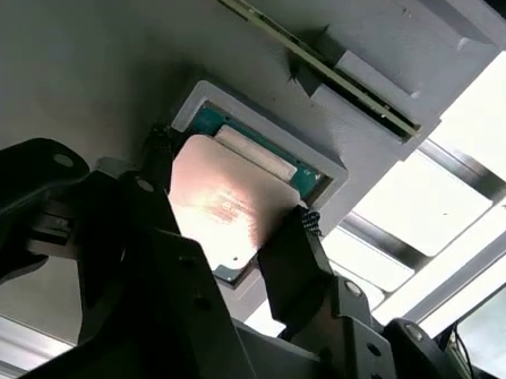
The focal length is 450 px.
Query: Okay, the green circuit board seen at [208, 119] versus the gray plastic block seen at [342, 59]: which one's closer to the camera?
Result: the gray plastic block
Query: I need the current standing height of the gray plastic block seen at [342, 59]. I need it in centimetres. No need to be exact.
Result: 3 cm
